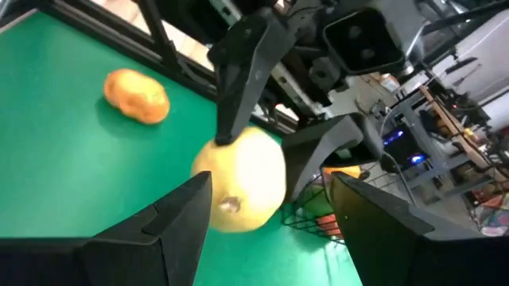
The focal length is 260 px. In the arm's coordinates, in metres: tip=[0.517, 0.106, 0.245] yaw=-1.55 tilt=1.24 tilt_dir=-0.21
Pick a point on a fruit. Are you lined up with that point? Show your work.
Fruit: at (242, 179)
Going straight down, the gripper lands at: (250, 208)
Error right in the picture: about -0.009 m
Error up in the picture: about 0.009 m
Picture right, in the arm's axes = (cos(yaw), sin(yaw)) = (cos(-1.55), sin(-1.55)) = (0.021, -1.000)
Picture up, in the arm's axes = (-sin(yaw), cos(yaw)) = (1.000, 0.021)
Move = error right * picture right + error up * picture up = -0.009 * (0.021, -1.000) + 0.009 * (1.000, 0.021) = (0.009, 0.009) m
New position = tip + move = (0.517, 0.106) + (0.009, 0.009) = (0.526, 0.115) m
Length of the move = sqrt(0.009^2 + 0.009^2) = 0.013 m
Lined up (within 0.02 m)? 0.013 < 0.02, so yes
